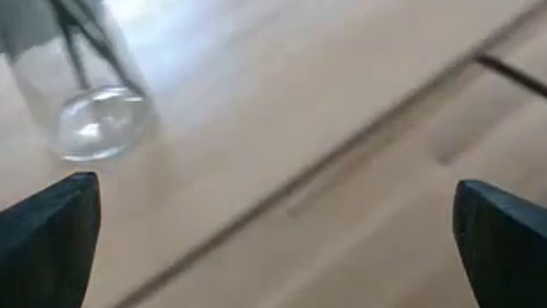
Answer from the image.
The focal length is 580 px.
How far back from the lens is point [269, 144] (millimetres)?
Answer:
Roughly 277 millimetres
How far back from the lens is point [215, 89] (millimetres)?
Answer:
Roughly 302 millimetres
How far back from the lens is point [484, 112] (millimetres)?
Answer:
Roughly 471 millimetres
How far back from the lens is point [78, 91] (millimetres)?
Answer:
Roughly 270 millimetres
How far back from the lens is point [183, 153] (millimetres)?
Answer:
Roughly 277 millimetres
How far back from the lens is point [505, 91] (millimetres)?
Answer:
Roughly 482 millimetres
